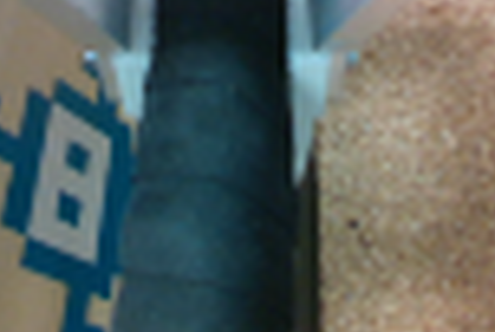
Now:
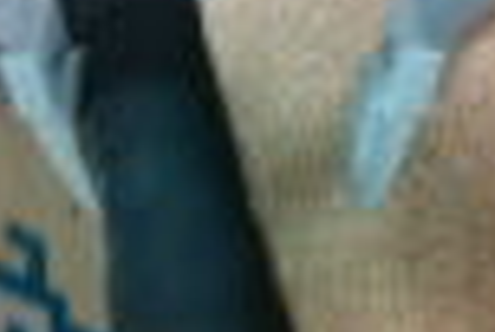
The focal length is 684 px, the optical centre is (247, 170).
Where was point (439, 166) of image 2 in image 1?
out of view
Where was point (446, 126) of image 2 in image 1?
out of view
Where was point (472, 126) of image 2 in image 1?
out of view
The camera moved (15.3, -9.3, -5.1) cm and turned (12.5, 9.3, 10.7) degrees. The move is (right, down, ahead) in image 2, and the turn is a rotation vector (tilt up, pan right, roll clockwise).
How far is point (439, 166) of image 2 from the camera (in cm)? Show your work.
Match in image 1: out of view, so can't triangulate
Estimated depth ≈ 28.0 cm
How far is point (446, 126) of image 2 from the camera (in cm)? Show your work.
Match in image 1: out of view, so can't triangulate
Estimated depth ≈ 28.6 cm
